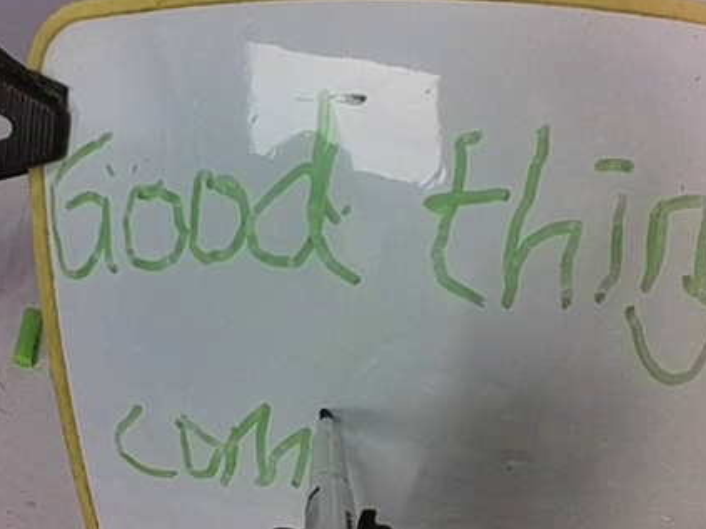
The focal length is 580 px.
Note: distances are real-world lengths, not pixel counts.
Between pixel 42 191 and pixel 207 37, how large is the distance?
6.8 centimetres

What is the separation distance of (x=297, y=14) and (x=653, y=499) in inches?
6.02

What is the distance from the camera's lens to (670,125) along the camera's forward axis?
0.111 meters

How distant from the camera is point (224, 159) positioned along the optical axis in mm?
136

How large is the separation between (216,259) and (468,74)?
76mm

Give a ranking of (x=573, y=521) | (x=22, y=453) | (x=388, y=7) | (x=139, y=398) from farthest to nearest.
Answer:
(x=22, y=453)
(x=139, y=398)
(x=573, y=521)
(x=388, y=7)

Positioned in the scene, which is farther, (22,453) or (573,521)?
(22,453)

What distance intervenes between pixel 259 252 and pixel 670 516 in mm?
133

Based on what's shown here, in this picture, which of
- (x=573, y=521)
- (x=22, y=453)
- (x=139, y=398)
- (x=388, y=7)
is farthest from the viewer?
(x=22, y=453)

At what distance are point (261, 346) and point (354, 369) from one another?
0.025 meters

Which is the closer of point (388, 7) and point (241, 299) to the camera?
point (388, 7)

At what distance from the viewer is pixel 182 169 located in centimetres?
13.9

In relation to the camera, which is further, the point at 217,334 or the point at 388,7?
the point at 217,334

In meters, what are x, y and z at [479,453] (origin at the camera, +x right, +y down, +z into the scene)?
(0.033, 0.048, 0.140)

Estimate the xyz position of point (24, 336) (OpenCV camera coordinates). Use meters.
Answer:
(-0.202, 0.045, 0.312)

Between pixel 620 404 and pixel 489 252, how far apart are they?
5.1 cm

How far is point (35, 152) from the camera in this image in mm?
139

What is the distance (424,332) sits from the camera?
135 mm

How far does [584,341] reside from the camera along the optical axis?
127 millimetres

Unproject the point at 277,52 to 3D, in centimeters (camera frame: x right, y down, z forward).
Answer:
(-1.7, -4.9, 12.6)

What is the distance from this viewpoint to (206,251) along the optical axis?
0.143 m

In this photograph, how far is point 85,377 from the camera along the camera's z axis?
16.3cm

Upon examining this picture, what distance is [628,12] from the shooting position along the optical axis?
0.106 m
